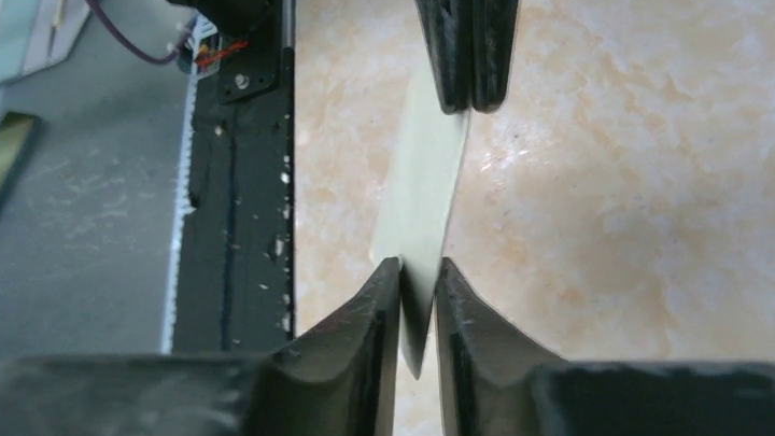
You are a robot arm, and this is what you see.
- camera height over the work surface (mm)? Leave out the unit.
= 312
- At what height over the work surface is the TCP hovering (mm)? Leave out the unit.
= 175
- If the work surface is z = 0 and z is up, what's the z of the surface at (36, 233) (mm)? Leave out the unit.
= 0
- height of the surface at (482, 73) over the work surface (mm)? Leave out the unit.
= 234
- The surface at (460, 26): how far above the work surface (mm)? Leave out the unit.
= 243
